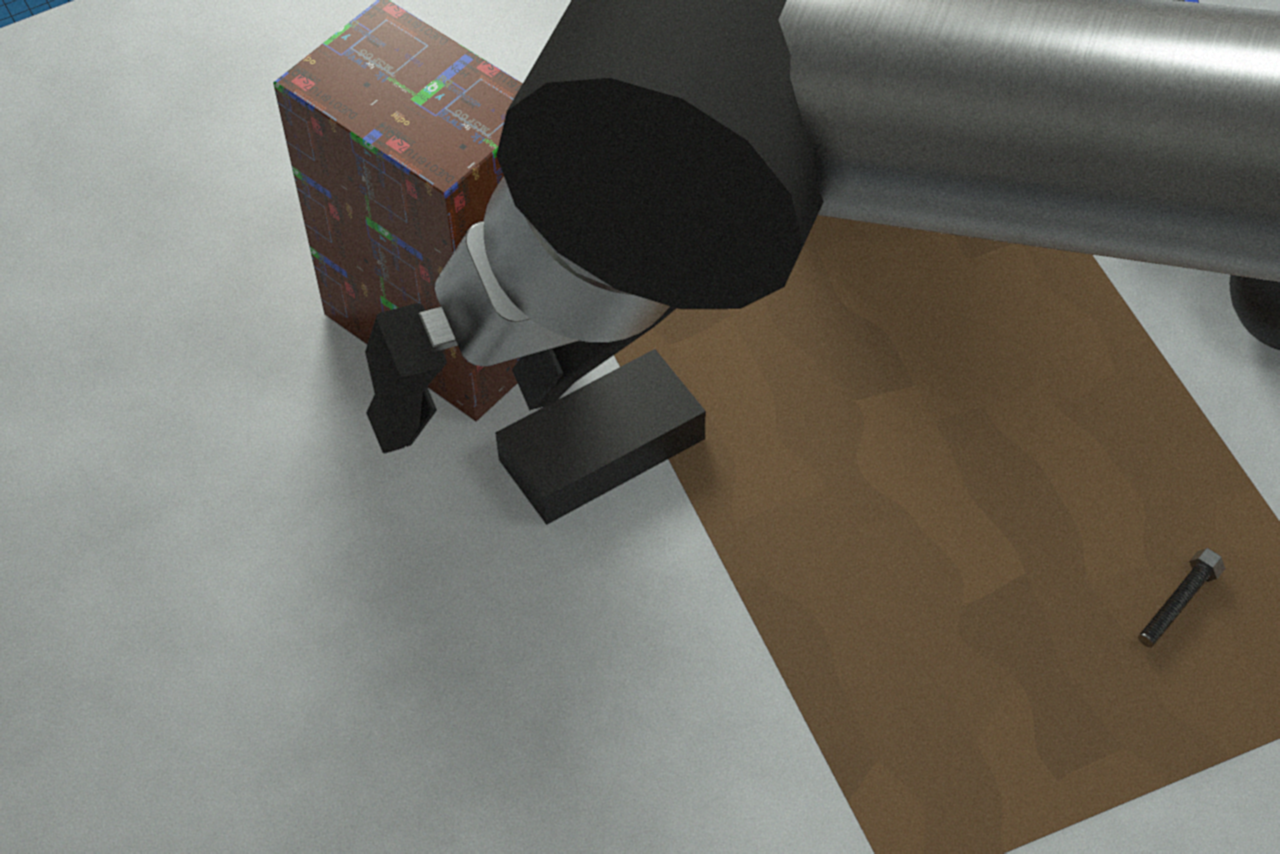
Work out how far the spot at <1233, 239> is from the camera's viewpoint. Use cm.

about 55.8 cm

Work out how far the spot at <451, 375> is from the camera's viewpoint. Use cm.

about 102.0 cm

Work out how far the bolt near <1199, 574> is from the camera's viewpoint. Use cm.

about 97.1 cm

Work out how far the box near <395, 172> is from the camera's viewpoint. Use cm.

about 92.1 cm

